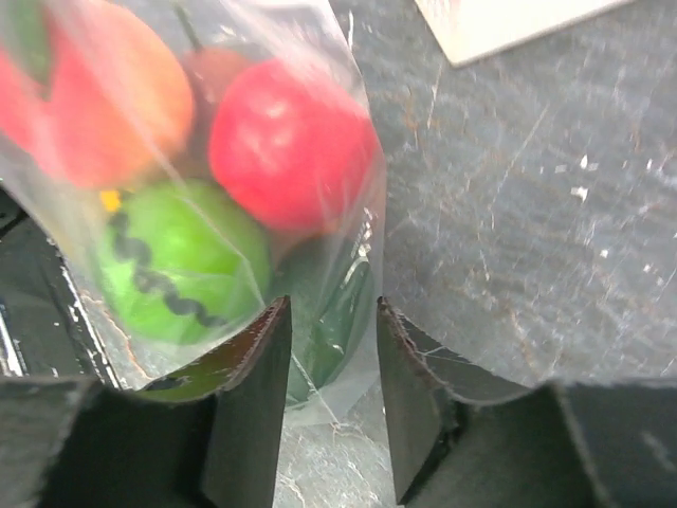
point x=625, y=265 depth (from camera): 10.6 inches
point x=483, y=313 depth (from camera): 10.8 inches
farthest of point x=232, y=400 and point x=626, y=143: Point x=626, y=143
